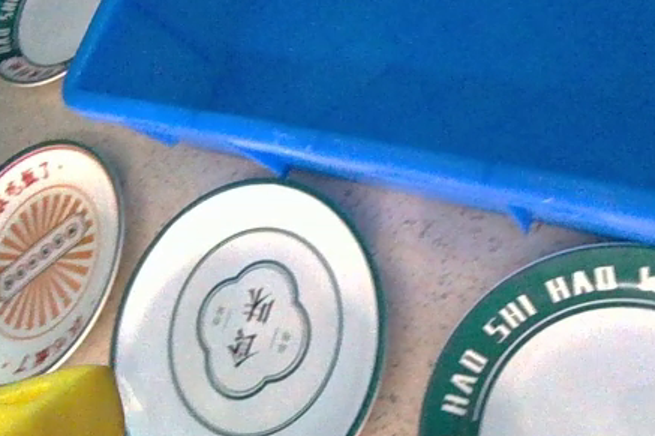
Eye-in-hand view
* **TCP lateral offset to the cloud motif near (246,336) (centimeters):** 8.4 left
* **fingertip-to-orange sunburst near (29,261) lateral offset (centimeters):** 26.5 left
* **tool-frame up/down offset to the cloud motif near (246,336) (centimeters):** 15.7 down
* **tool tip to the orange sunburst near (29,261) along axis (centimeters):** 28.2
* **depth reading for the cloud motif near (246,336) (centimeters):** 33.4
